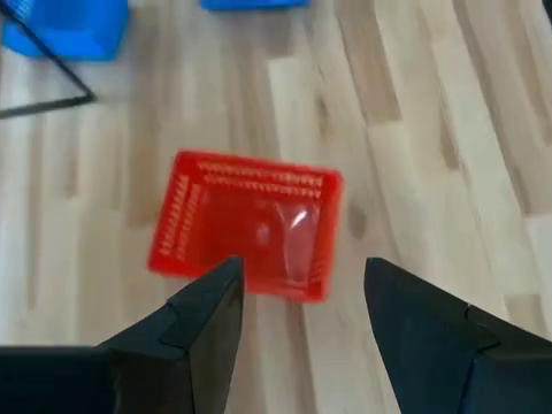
Input: How far is the blue basket near [79, 27] laterally from where the fingertips are? No need to be exact.
Output: Left 0.23 m
Input: How distant is the red basket near [250, 208] from the gripper fingertips? No need to be exact.
Output: 0.28 m
Input: Does the robot need to move its hand up or down, as its camera sees things, to point at the blue basket near [79, 27]?
Output: Up
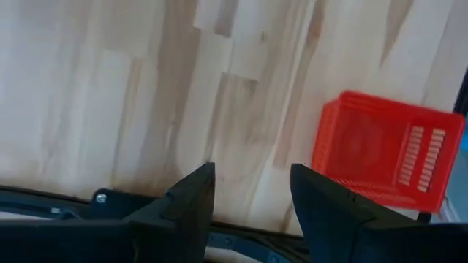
Input: How far is the red basket near [385, 149] laterally from where the fingertips are? No need to be exact.
Output: Right 0.19 m
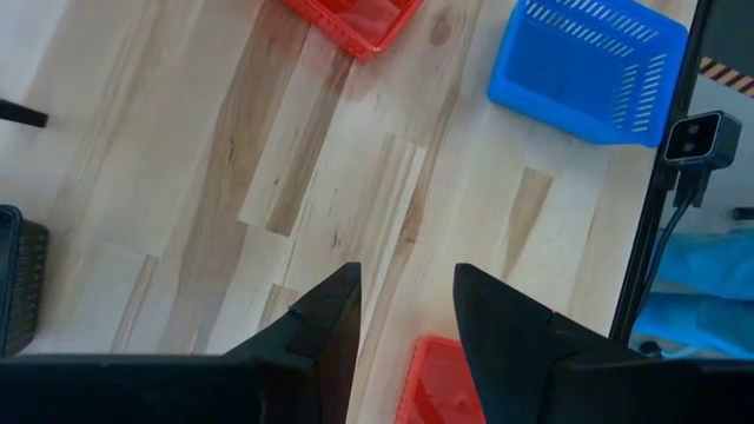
Input: How far is the blue basket near [584, 74] laterally from where the fingertips are? No need to be exact.
Output: Right 0.19 m
